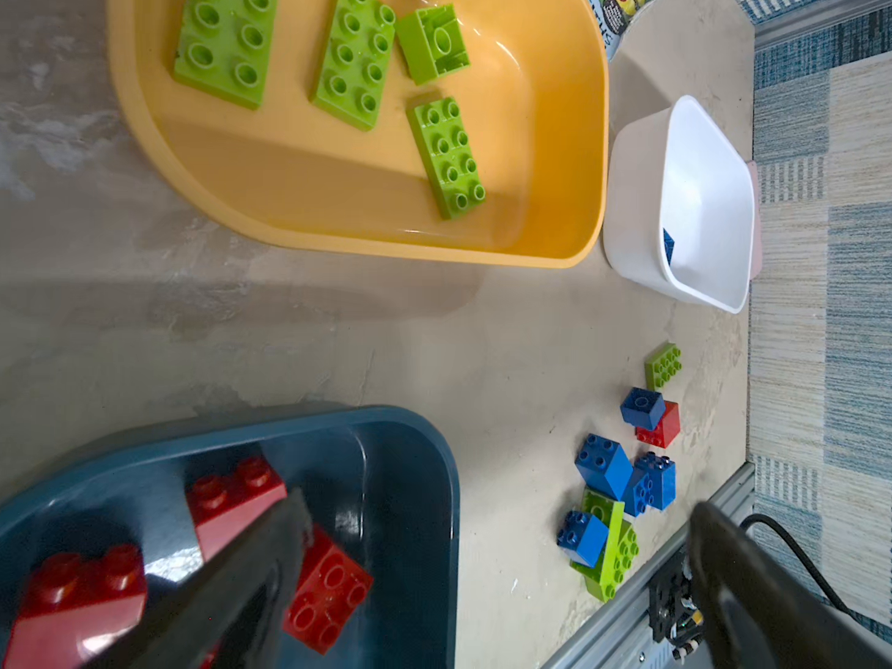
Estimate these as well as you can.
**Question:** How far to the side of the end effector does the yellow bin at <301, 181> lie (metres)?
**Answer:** left 0.097m

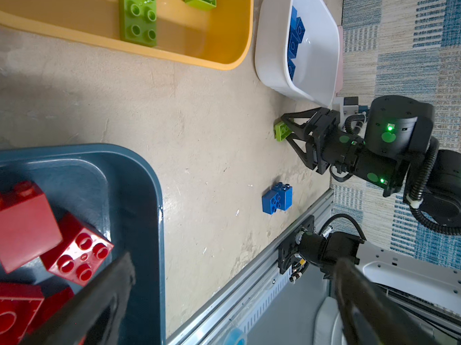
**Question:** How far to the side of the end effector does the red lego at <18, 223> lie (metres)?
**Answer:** left 0.136m

